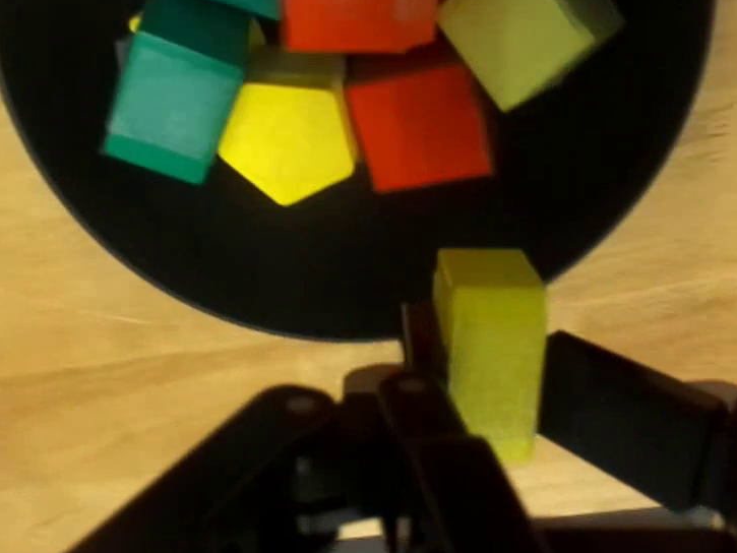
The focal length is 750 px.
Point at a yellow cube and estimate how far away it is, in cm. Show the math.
Pixel: (496, 341)
Endpoints: (445, 356), (544, 356)
Apparent size = 544 − 445 = 99 px
Actual size ≈ 1.9 cm
Distance = focal length × actual size ÷ apparent size = 750 × 1.9 ÷ 99 = 14.4 cm
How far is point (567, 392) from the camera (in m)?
0.147
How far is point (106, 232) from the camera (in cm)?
21.0
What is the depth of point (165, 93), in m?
0.182
